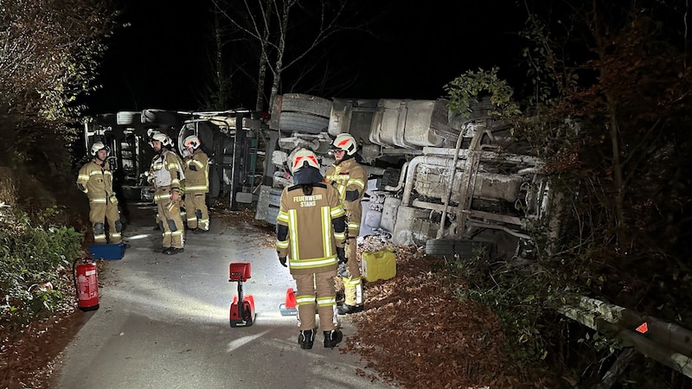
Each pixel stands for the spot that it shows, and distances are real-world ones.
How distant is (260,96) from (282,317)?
12599 mm

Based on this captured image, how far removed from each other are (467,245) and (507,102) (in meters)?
2.13

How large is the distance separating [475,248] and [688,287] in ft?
10.6

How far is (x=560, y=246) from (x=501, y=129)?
2.23 metres

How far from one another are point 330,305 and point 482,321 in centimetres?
160

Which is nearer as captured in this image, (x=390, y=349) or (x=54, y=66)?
(x=390, y=349)

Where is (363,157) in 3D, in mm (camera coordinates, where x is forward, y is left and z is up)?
(9562, -356, 738)

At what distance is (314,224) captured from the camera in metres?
4.87

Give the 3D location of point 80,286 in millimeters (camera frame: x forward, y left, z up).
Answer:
(5645, 3142, -1092)

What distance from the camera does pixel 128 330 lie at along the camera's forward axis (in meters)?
5.30

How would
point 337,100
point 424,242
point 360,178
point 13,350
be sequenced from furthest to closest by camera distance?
point 337,100
point 424,242
point 360,178
point 13,350

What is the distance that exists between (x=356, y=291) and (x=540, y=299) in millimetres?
2067

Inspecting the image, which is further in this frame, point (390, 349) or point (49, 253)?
point (49, 253)

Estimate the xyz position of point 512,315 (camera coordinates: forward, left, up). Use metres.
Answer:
(5.03, -1.76, -1.28)

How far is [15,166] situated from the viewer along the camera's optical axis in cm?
826

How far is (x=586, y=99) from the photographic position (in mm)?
4848

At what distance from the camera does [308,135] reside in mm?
10172

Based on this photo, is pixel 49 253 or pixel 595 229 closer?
pixel 595 229

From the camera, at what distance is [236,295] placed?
646cm

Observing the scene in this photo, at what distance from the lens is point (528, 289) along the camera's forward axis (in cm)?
526

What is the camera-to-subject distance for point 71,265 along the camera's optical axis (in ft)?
22.7

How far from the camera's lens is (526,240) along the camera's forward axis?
664cm

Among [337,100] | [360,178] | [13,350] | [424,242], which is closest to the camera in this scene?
[13,350]
